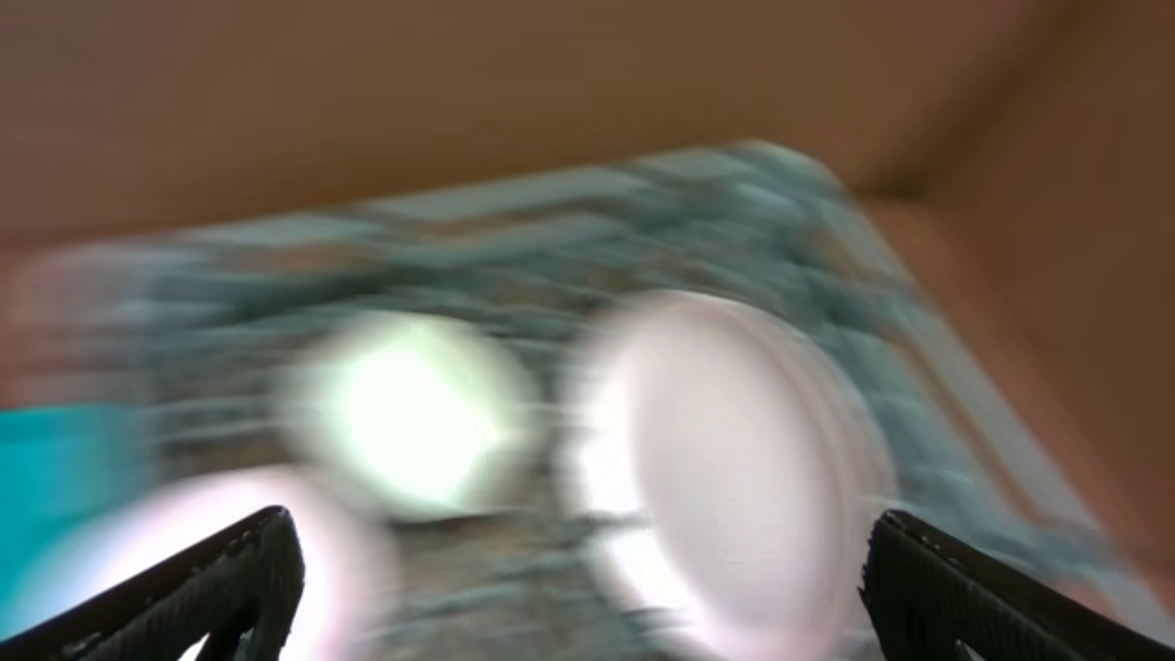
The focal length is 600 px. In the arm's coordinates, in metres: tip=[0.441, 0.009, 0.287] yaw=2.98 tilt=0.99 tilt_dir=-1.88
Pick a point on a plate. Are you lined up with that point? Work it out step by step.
Plate: at (726, 461)
Going straight down, the gripper lands at: (471, 647)
Gap right in the image ~ 0.120 m
Gap up in the image ~ 0.085 m
Image right, in the arm's axes = (cos(yaw), sin(yaw)) = (cos(2.98), sin(2.98)) = (-0.987, 0.161)
Image up, in the arm's axes = (-sin(yaw), cos(yaw)) = (-0.161, -0.987)
Move = gap right * image right + gap up * image up = 0.120 * (-0.987, 0.161) + 0.085 * (-0.161, -0.987) = (-0.132, -0.065) m
Goal = tip + move = (0.441, 0.009) + (-0.132, -0.065) = (0.309, -0.056) m
Distance to move = sqrt((-0.132)**2 + (-0.065)**2) = 0.147 m
Lined up (within 0.02 m)? 0.147 >= 0.02, so no
